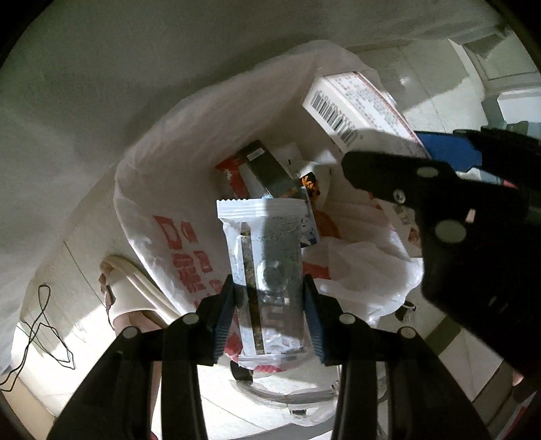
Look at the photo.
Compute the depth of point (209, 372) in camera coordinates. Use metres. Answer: roughly 0.405 m
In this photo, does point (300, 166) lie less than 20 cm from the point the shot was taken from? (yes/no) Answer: no
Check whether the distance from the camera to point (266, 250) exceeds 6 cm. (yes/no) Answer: yes
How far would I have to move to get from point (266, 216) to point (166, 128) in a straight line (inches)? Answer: roughly 3.4 in
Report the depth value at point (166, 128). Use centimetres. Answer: roughly 11.2 cm
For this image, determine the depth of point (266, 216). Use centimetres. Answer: roughly 11.2 cm
